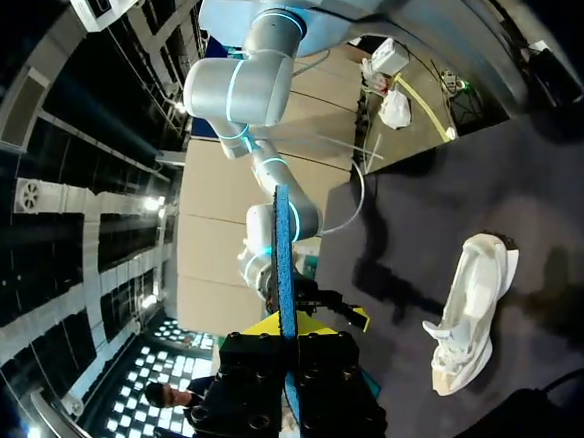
the spot at (402, 115) depth value (cm)	150
real distance the spot at (364, 212) to the spot at (361, 333) (cm)	41
the spot at (157, 154) vs the spot at (340, 90) closest	spot at (340, 90)
the spot at (361, 333) depth (cm)	57
distant one of the spot at (227, 171), the spot at (364, 212)	spot at (227, 171)
the spot at (415, 226) distance from viewpoint (cm)	46
